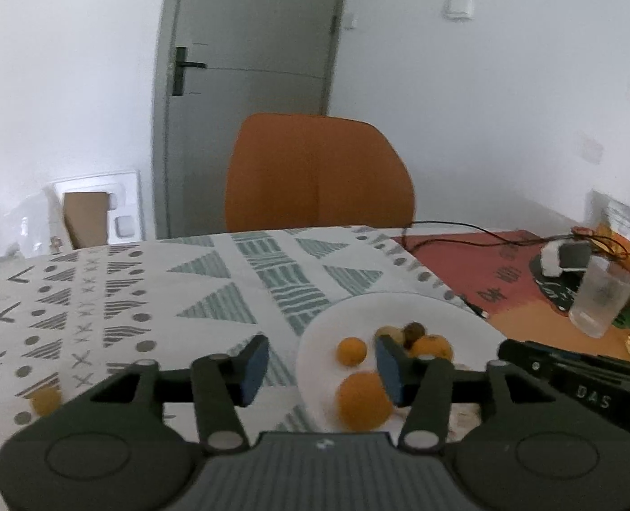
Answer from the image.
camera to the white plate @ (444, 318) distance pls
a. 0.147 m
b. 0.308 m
b

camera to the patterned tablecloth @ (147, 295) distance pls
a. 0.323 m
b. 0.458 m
a

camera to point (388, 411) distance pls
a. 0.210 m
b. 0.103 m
a

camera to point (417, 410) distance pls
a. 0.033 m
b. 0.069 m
b

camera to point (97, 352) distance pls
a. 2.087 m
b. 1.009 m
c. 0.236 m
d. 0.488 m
c

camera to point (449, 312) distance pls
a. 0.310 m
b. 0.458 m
a

